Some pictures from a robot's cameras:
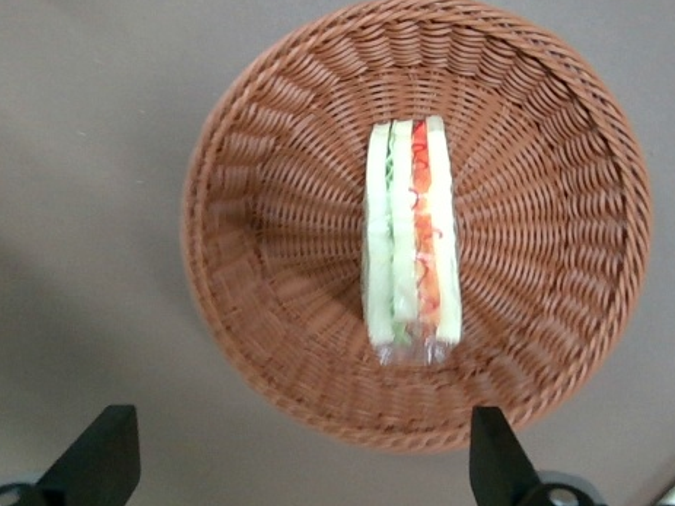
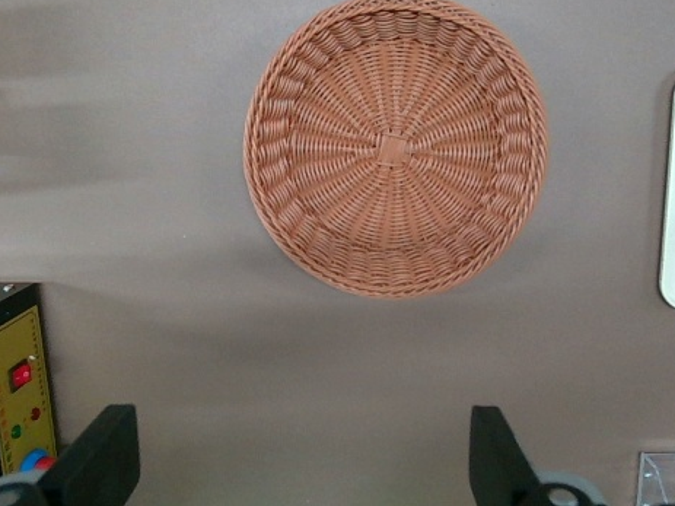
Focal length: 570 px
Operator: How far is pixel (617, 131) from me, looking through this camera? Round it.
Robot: 58 cm
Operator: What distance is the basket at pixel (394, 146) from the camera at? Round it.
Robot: 58 cm
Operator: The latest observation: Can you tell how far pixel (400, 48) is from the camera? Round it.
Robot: 56 cm
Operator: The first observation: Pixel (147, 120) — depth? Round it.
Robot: 40 cm
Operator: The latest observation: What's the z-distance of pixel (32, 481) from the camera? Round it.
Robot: 12 cm
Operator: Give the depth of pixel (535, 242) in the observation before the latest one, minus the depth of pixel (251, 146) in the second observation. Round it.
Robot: -16 cm
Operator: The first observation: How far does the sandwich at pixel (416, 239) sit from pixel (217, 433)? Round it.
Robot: 25 cm
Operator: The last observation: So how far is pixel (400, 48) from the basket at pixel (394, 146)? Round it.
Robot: 10 cm
